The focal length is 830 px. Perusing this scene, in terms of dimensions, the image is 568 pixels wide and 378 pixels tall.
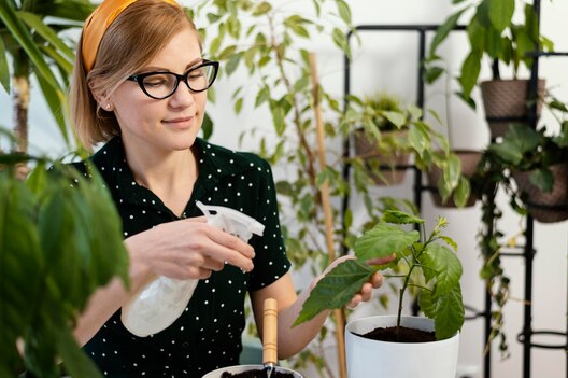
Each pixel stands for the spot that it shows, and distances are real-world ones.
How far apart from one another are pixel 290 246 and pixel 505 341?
2.65 feet

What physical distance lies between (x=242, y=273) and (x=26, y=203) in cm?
108

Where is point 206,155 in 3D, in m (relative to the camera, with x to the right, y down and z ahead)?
(-0.15, -0.06, 1.61)

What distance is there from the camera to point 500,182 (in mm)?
2402

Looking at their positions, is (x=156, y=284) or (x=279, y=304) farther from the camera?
(x=279, y=304)

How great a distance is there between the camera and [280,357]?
1530mm

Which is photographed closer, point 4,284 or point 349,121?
point 4,284

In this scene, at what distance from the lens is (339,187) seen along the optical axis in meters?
2.37

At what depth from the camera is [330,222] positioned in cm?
240

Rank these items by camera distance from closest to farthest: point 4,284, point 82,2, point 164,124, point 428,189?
point 4,284, point 164,124, point 82,2, point 428,189

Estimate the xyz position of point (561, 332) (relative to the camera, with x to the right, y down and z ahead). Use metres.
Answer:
(0.83, 0.43, 2.48)

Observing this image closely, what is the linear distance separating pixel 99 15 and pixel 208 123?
30.7 inches

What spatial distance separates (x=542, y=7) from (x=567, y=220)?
2.24 ft

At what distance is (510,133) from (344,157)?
1.64 feet

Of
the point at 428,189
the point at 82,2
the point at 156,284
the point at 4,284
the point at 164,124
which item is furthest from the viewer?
the point at 428,189

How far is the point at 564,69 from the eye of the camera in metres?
2.60

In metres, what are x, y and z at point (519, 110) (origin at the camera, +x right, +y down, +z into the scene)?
(0.68, -0.23, 2.38)

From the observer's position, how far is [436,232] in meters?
1.05

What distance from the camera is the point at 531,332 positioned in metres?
2.43

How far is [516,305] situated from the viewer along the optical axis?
2707 millimetres

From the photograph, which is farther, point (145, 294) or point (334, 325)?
point (334, 325)

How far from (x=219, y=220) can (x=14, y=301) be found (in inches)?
20.8

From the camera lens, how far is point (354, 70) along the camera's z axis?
266 cm
